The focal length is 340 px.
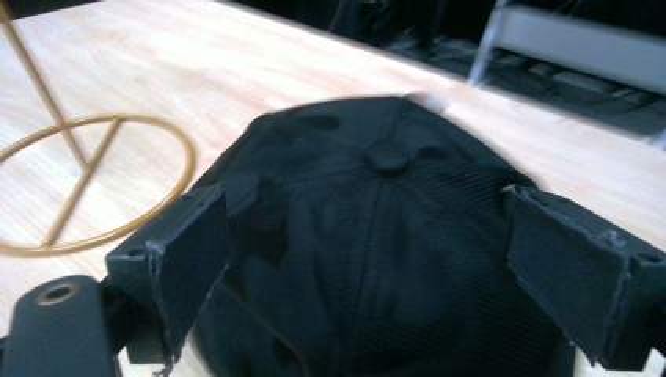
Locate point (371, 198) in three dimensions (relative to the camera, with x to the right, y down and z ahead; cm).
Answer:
(1.4, 0.3, 12.1)

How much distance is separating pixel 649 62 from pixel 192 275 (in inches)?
65.61

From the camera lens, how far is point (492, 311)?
3.75 inches

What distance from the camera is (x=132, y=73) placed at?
392mm

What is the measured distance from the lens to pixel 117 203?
0.255 meters

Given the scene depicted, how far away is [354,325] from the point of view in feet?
0.340

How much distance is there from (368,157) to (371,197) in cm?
1.7

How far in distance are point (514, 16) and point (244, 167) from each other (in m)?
1.573

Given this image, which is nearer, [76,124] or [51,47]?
[76,124]

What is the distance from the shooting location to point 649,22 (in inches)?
52.93

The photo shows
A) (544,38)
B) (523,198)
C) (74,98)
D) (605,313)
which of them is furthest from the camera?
(544,38)

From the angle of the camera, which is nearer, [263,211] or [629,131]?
[263,211]

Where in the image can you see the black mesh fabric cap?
(377,236)

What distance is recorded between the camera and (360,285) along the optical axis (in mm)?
107

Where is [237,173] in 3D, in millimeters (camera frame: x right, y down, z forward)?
(-37, -6, 135)

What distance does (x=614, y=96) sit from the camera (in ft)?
5.467

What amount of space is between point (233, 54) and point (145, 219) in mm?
279

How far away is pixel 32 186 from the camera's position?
10.28 inches
